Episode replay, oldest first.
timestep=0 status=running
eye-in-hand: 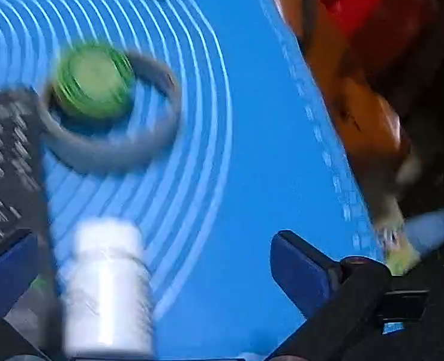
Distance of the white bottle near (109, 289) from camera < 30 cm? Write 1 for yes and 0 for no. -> 1
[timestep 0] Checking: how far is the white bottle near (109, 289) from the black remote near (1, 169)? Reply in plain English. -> Straight-line distance, the white bottle near (109, 289) to the black remote near (1, 169): 9.5 cm.
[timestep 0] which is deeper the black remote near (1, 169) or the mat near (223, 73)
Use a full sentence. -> Between the black remote near (1, 169) and the mat near (223, 73), the one lying at greater depth is the mat.
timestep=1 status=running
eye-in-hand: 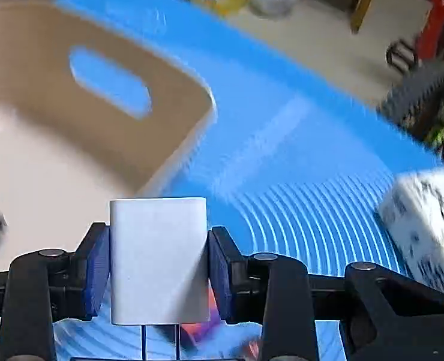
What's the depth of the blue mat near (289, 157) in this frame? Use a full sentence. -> Along the camera's viewing axis, the blue mat near (289, 157) is 47.5 cm out.
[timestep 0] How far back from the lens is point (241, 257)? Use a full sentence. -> Point (241, 257) is at a depth of 23.9 cm.
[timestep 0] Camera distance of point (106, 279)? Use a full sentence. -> The camera sees point (106, 279) at a depth of 18.5 cm.
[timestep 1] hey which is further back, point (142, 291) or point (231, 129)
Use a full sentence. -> Measured from the camera, the farther of point (142, 291) and point (231, 129) is point (231, 129).
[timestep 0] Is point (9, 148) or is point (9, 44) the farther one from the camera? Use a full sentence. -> Seen from the camera, of point (9, 148) and point (9, 44) the further one is point (9, 44).
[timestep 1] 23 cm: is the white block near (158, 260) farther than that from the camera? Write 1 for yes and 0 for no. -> 0
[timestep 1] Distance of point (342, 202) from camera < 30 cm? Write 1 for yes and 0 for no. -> 0
